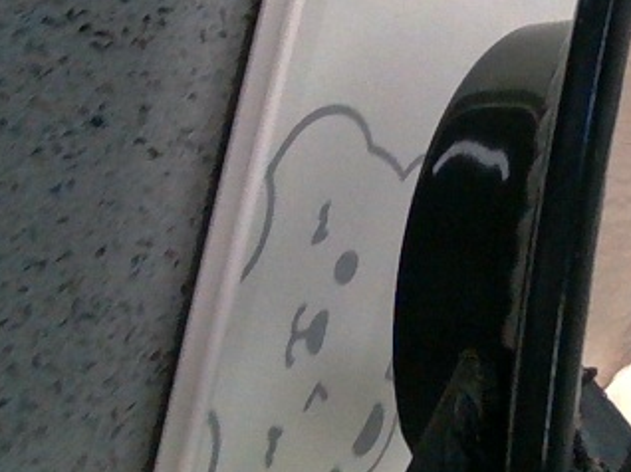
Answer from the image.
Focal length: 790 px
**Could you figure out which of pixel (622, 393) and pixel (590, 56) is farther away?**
Pixel (622, 393)

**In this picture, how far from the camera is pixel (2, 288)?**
13 cm

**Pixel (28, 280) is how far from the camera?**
13 cm

